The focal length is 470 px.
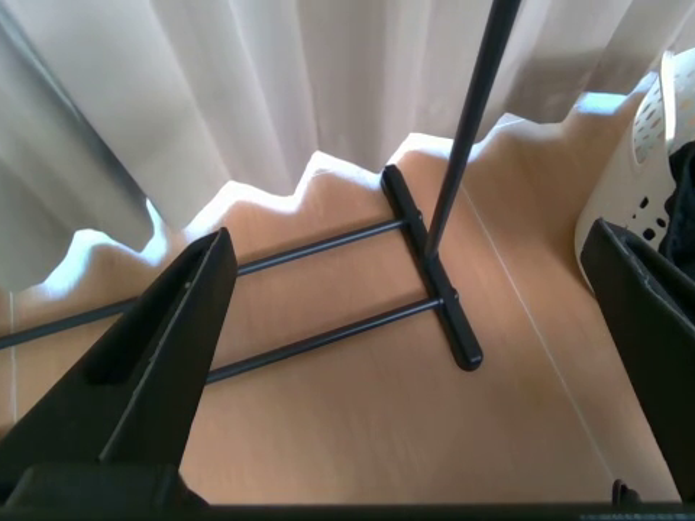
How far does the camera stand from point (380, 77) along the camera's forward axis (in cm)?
69.7

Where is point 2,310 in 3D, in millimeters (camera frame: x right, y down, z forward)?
(-570, 83, 815)

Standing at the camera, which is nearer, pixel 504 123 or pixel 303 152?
pixel 303 152

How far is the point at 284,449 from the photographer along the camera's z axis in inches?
27.69

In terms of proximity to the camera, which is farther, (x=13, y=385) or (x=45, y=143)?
(x=13, y=385)

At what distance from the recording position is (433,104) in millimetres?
854

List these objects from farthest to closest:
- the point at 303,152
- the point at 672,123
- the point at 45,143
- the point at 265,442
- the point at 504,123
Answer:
the point at 504,123 → the point at 303,152 → the point at 265,442 → the point at 45,143 → the point at 672,123

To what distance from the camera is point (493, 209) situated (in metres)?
0.887

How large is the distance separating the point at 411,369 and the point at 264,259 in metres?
0.313

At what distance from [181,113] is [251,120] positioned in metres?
0.093

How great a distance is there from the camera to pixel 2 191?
2.241 feet

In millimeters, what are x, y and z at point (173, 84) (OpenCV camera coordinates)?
(-224, -228, 625)

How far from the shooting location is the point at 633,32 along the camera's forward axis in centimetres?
80.6

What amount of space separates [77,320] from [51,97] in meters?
0.389

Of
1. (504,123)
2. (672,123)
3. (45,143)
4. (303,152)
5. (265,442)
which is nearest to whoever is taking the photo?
(672,123)

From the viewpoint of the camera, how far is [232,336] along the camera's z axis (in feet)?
2.570

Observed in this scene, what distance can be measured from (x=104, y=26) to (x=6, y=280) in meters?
0.478

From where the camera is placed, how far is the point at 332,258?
84.4 cm

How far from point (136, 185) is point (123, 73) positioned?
0.200 metres

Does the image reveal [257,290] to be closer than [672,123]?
No

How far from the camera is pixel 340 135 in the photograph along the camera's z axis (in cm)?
83.4

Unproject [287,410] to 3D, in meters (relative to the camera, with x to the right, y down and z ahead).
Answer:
(-0.091, 0.227, 0.729)

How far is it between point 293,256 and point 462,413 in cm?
38.1
